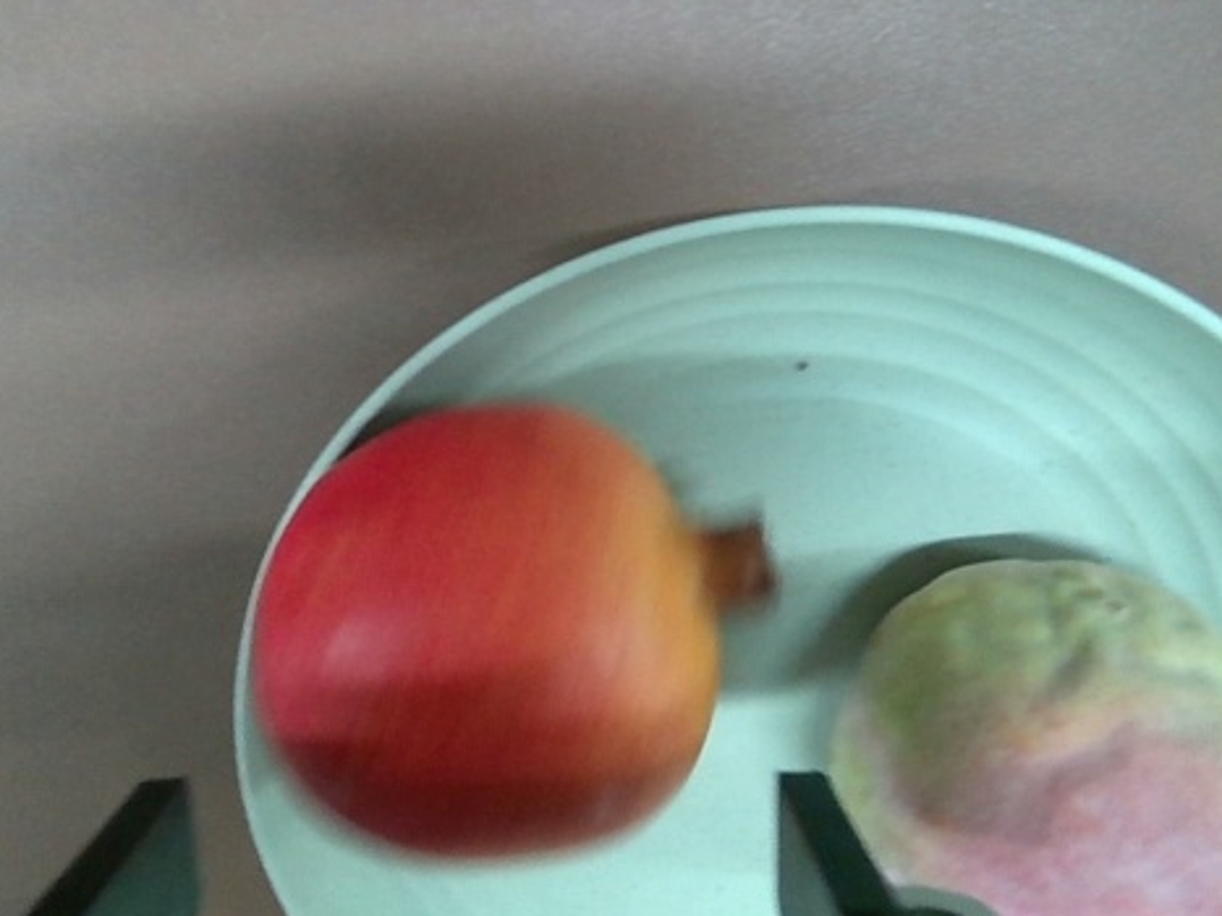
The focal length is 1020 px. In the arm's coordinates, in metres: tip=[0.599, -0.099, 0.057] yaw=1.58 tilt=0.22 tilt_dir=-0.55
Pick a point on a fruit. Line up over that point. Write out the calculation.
Fruit: at (485, 639)
Where the gripper would land: (489, 789)
Offset right in the picture ≈ -0.001 m
Offset up in the picture ≈ 0.026 m
Picture right, in the arm's axes = (cos(yaw), sin(yaw)) = (cos(1.58), sin(1.58)) = (-0.009, 1.000)
Picture up, in the arm's axes = (-sin(yaw), cos(yaw)) = (-1.000, -0.009)
Move = offset right × picture right + offset up × picture up = -0.001 × (-0.009, 1.000) + 0.026 × (-1.000, -0.009) = (-0.026, -0.001) m
New position = tip + move = (0.599, -0.099) + (-0.026, -0.001) = (0.573, -0.100) m
Distance to move = √((-0.026)² + (-0.001)²) = 0.026 m
Already lined up (within 0.02 m)? 0.026 ≥ 0.02, so no
